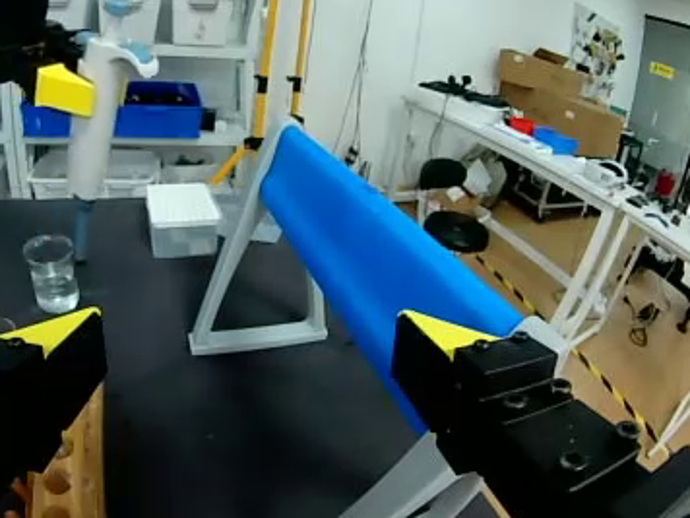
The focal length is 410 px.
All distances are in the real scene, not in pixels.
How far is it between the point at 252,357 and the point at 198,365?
2.48 inches

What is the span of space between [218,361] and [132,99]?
1.850 metres

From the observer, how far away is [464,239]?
178.7cm

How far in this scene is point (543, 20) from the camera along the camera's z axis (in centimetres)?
296.1

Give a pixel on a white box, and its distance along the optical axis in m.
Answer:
(183, 216), 0.563 m

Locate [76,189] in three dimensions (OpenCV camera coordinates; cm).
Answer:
(-18.9, -4.3, 24.2)

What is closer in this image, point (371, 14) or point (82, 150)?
point (82, 150)

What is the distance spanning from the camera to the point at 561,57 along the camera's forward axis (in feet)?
10.299

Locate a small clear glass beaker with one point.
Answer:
[53,272]

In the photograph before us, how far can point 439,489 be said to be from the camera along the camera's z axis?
16.3 centimetres

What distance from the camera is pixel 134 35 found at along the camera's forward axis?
1319 millimetres

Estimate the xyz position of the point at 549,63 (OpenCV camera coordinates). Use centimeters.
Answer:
(178.5, -145.5, 281.0)

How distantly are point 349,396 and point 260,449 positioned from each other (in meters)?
0.118

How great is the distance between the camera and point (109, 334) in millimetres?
422

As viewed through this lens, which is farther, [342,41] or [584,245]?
[584,245]

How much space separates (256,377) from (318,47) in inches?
90.63

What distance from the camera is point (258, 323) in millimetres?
508

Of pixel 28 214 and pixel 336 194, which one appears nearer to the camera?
pixel 336 194

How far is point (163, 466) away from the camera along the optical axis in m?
0.314
